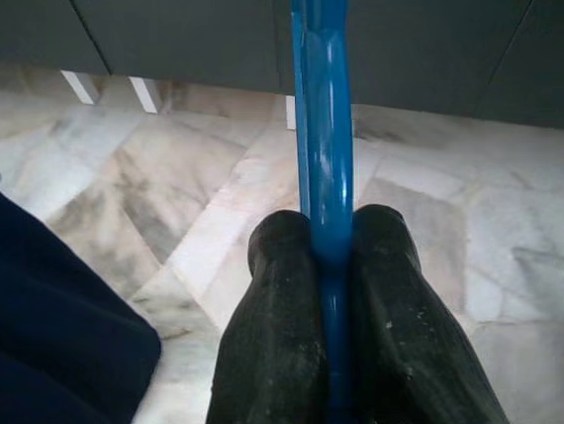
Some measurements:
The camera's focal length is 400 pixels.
**Question:** From where this photo was taken, how far away is the spot at x=317, y=304? (Unit: millimetres) Return JSON.
**Answer:** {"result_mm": 67}

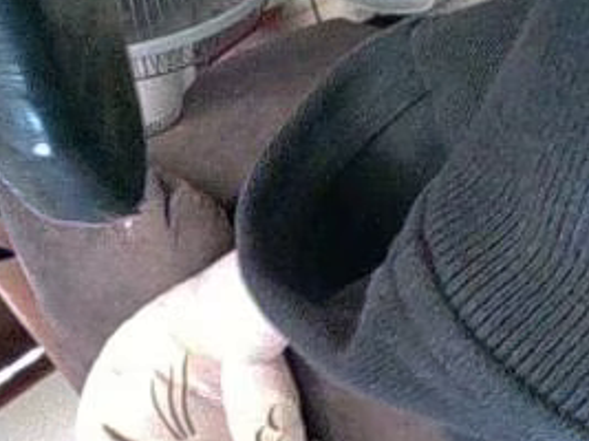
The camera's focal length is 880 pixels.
**Question:** From where this photo was taken, how far away is the spot at x=124, y=199? (Unit: millimetres) Return JSON.
**Answer:** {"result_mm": 93}

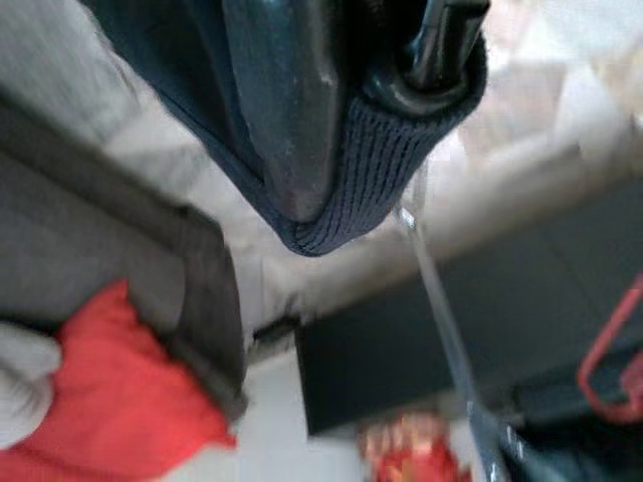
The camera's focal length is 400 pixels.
**Question:** From where this photo was taken, how far away is the spot at x=134, y=100? (Unit: millimetres) Return JSON.
**Answer:** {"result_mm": 808}

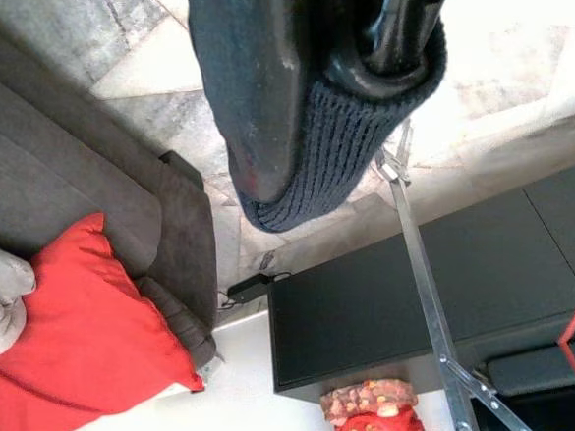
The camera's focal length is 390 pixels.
**Question:** From where this photo was taken, how far away is the spot at x=505, y=125? (Unit: millimetres) Return JSON.
**Answer:** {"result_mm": 1058}

